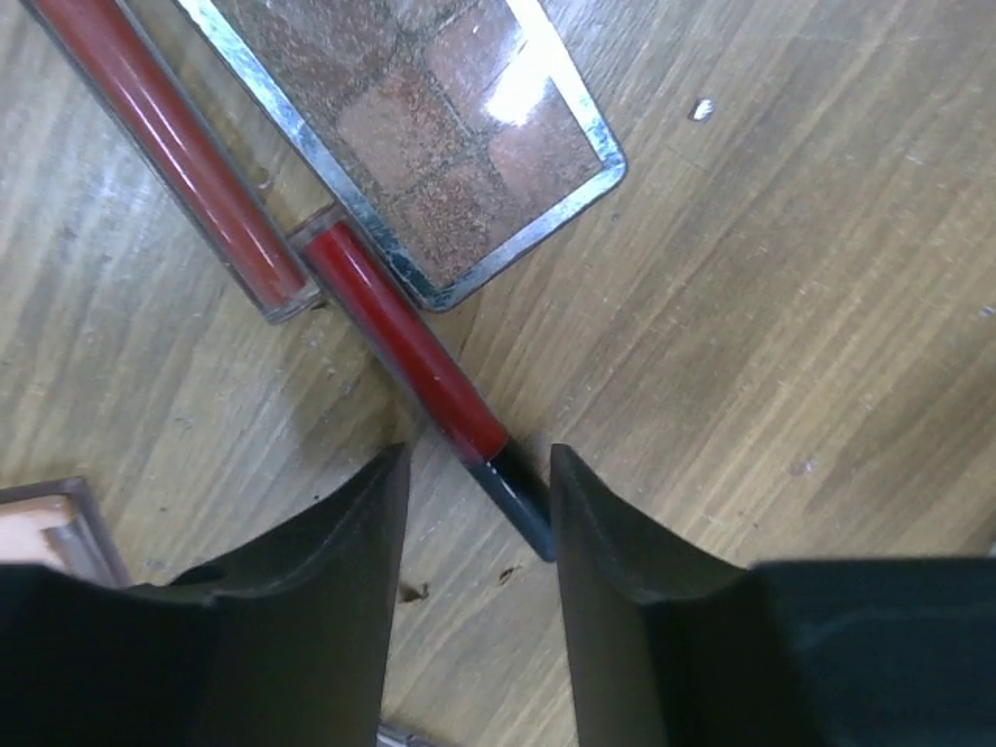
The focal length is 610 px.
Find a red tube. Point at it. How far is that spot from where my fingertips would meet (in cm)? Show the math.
Where the fingertips would meet: at (477, 457), depth ~ 14.9 cm
Red tube: at (95, 31), depth ~ 10.0 cm
Forward = object depth - fingertip depth = 10.0 - 14.9 = -4.9 cm
Right of the fingertips ~ -6.1 cm
Down from the fingertips ~ -7.7 cm
Total distance = sqrt(forward**2 + right**2 + down**2) = sqrt((-4.9)**2 + (-6.1)**2 + (-7.7)**2) = 11.0 cm
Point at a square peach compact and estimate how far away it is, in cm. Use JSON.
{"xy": [447, 120], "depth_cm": 11.6}
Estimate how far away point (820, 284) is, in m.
0.155
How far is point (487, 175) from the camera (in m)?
0.121
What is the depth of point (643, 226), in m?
0.141
